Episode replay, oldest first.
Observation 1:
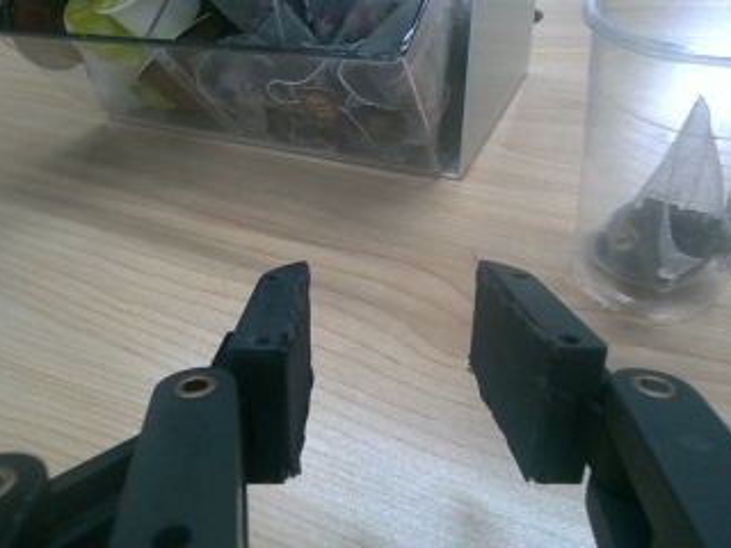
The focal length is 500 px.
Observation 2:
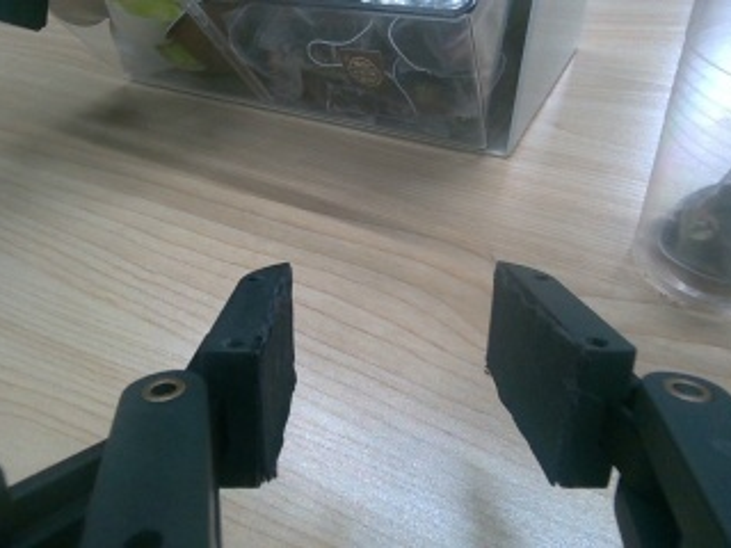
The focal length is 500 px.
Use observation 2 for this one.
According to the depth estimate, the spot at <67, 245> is 0.216 metres from the camera.
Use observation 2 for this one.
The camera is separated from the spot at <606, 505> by 0.124 metres.
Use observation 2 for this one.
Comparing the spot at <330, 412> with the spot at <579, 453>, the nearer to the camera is the spot at <579, 453>.
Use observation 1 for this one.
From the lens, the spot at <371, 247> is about 0.216 metres away.
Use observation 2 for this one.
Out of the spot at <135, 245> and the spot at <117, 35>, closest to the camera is the spot at <135, 245>.
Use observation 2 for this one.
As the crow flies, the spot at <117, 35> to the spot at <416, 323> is 0.248 metres.
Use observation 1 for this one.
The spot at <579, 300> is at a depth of 0.183 metres.
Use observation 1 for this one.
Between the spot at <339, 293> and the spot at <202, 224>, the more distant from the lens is the spot at <202, 224>.
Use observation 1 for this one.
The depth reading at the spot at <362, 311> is 0.191 metres.
